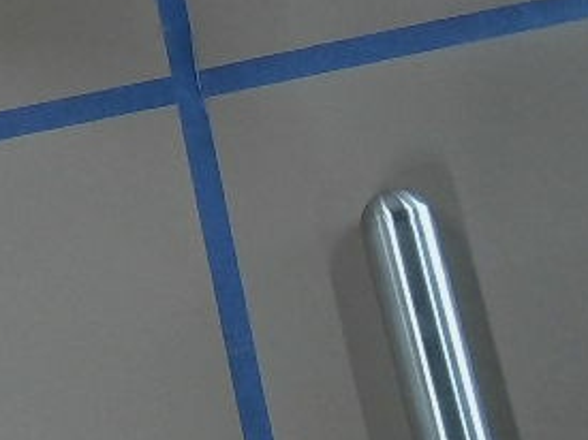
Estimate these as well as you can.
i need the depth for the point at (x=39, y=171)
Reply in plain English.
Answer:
The depth at the point at (x=39, y=171) is 13.6 inches.
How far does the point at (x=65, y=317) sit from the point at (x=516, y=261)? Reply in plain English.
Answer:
A string stretched from the point at (x=516, y=261) to the point at (x=65, y=317) would measure 6.2 inches.
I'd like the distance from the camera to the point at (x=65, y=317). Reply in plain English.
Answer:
The estimated depth of the point at (x=65, y=317) from the camera is 13.4 inches.
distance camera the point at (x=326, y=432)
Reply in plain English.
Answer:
The distance from the camera to the point at (x=326, y=432) is 13.4 inches.
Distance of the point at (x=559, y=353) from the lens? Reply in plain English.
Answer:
The camera sees the point at (x=559, y=353) at a depth of 13.6 inches.
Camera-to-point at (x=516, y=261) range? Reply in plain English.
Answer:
The distance between the lens and the point at (x=516, y=261) is 13.7 inches.
